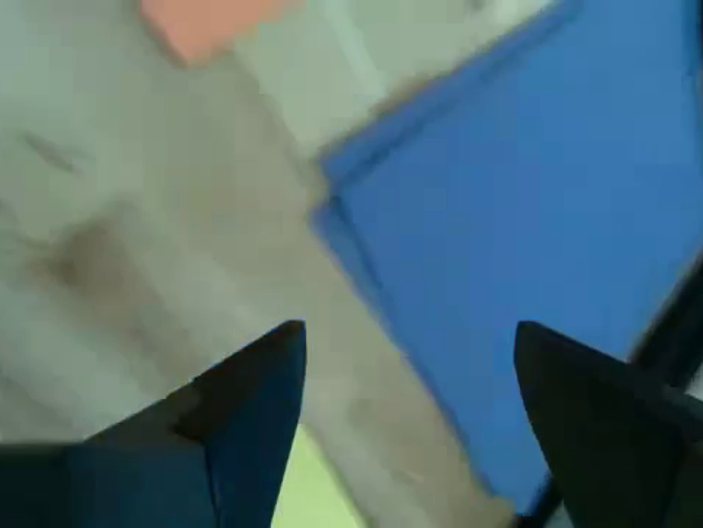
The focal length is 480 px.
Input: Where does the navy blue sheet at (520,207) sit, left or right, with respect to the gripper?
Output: right
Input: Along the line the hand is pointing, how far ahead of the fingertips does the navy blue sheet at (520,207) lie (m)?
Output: 0.152
